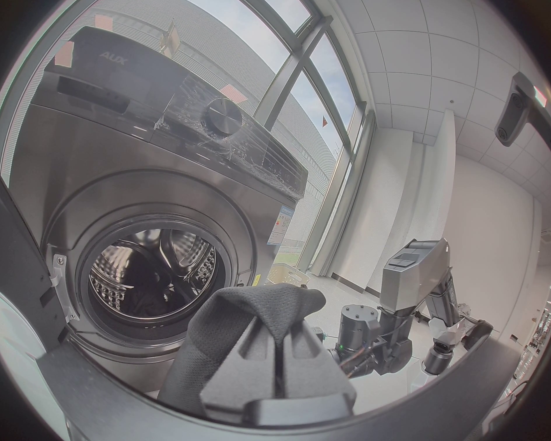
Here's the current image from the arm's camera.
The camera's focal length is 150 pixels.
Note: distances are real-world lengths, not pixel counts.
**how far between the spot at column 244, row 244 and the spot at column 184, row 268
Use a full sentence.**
distance from the spot at column 244, row 244 to the spot at column 184, row 268 is roughly 0.39 m

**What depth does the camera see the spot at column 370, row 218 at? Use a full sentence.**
The spot at column 370, row 218 lies at roughly 2.06 m from the camera.

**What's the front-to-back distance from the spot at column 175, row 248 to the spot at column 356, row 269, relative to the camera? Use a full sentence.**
Behind the spot at column 175, row 248, at a greater camera distance, sits the spot at column 356, row 269, by 1.54 m.

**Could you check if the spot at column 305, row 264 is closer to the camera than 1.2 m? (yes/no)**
no

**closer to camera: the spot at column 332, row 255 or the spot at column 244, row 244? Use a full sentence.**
Of the two, the spot at column 332, row 255 and the spot at column 244, row 244, the one nearest the camera is the spot at column 244, row 244.

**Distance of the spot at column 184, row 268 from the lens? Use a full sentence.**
The distance between the lens and the spot at column 184, row 268 is 0.55 m.

